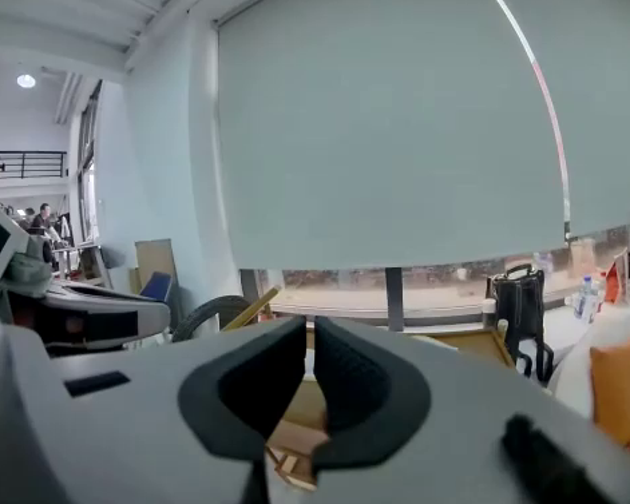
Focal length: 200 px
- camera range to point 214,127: 1.040 metres.
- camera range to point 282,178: 0.972 metres.
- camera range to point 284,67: 0.807 metres.
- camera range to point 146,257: 1.348 metres.
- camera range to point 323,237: 0.970 metres.
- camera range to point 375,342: 0.083 metres.
